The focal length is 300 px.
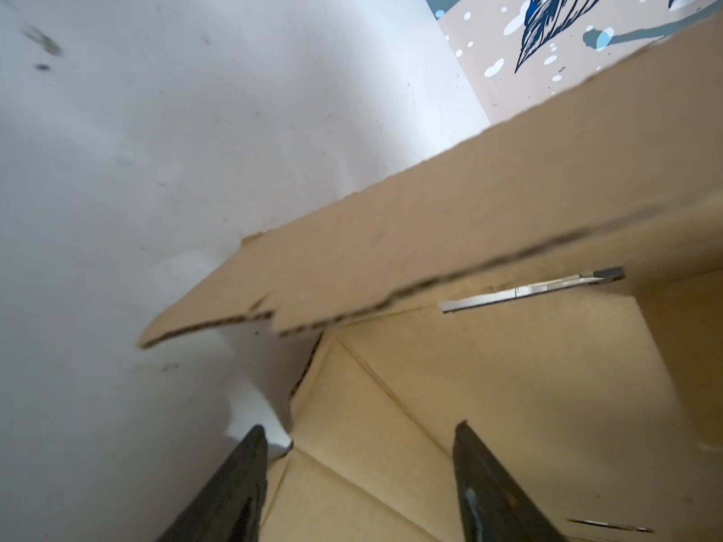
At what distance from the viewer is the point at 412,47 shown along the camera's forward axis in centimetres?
26.5

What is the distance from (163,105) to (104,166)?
0.028m

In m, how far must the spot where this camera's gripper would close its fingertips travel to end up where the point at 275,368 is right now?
0.043

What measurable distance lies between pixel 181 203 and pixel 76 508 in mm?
79

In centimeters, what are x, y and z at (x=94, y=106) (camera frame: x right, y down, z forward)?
(-7.5, -4.3, 8.4)

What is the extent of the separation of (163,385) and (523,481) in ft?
0.794

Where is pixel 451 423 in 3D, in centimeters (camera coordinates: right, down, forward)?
(5.5, 8.7, 18.9)

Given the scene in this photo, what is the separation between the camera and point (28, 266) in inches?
2.80

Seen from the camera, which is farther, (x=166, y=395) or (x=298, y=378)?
(x=298, y=378)

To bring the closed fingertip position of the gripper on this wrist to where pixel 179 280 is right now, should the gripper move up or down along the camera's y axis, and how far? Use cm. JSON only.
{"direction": "up", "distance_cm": 4.6}

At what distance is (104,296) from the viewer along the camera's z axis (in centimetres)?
8.1

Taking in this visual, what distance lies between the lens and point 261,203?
124 mm

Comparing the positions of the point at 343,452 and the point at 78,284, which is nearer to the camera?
the point at 78,284

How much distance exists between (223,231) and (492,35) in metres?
0.441

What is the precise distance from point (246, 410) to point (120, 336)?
0.046m

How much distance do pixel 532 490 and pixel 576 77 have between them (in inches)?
19.93

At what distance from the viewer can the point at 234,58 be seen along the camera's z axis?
0.122 metres

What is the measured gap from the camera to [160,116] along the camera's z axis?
0.320ft

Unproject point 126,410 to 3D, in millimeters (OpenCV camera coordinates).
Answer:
(-64, 35, 83)

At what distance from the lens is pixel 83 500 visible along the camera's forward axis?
0.075m

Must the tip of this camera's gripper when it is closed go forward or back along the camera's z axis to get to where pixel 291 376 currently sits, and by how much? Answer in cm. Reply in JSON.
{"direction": "forward", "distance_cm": 3.1}

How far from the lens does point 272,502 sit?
0.369 ft

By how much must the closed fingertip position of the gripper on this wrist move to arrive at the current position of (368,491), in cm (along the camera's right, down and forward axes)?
(0.5, 5.3, 5.9)

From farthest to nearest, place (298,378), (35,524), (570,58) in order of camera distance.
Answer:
(570,58) > (298,378) > (35,524)

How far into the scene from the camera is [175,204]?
9.8 centimetres

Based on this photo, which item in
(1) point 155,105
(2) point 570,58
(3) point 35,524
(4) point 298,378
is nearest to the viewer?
(3) point 35,524

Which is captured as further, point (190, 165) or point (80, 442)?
point (190, 165)
